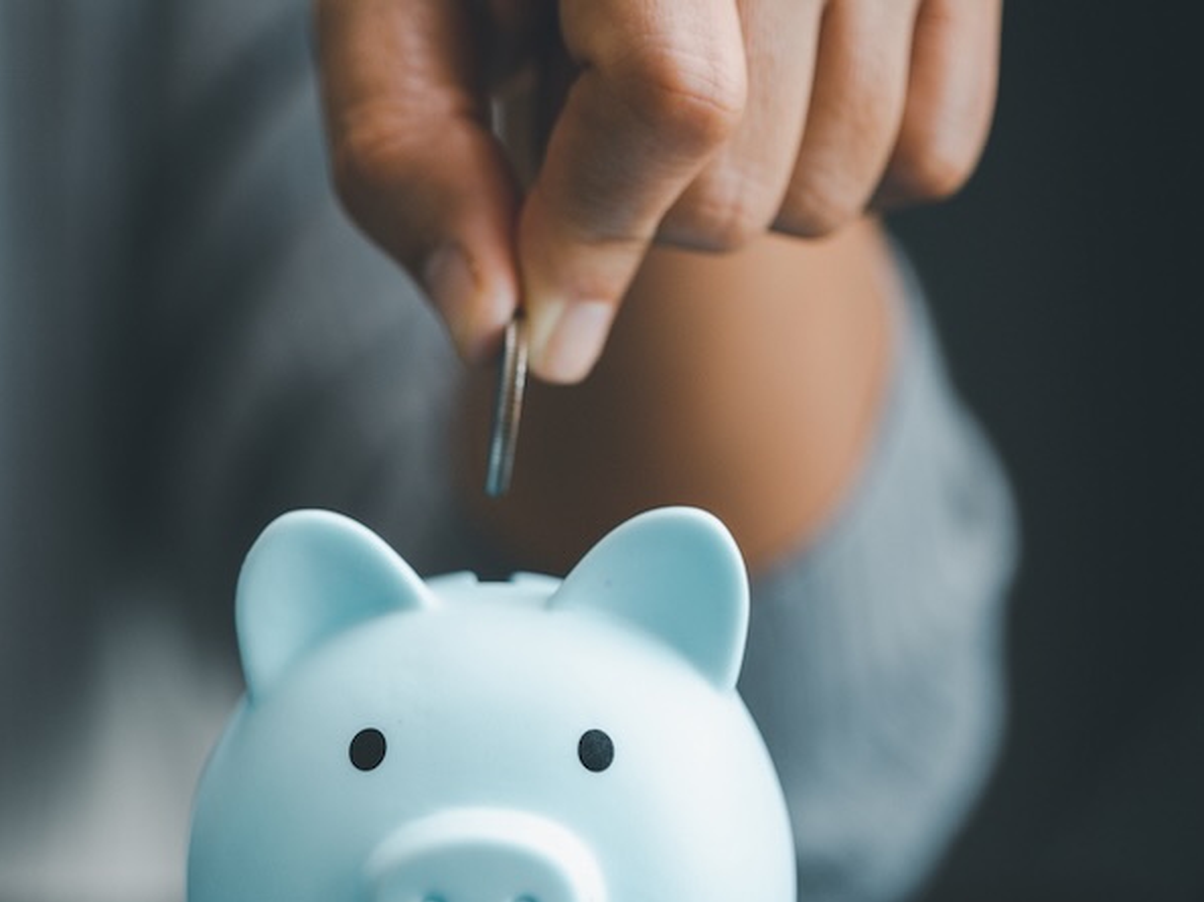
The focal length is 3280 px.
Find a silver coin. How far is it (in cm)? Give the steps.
Position in the image: (507, 412)
Opposite edges: (495, 495), (519, 315)
Apparent size = √((519 - 495)² + (495 - 315)²) = 182 px
Real size ≈ 2.7 cm
Distance from the camera = focal length × real size / apparent size = 3280 × 2.7 / 182 = 48.7 cm
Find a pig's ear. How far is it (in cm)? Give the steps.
Position in the image: (671, 586)
Opposite edges: (594, 546), (744, 629)
Apparent size = √((744 - 594)² + (629 - 546)²) = 171 px
Real size ≈ 2.4 cm
Distance from the camera = focal length × real size / apparent size = 3280 × 2.4 / 171 = 46.0 cm
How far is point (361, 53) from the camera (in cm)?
49.2
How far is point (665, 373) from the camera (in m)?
0.716
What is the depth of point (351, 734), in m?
0.440
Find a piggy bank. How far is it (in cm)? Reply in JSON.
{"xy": [493, 862], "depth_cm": 42.3}
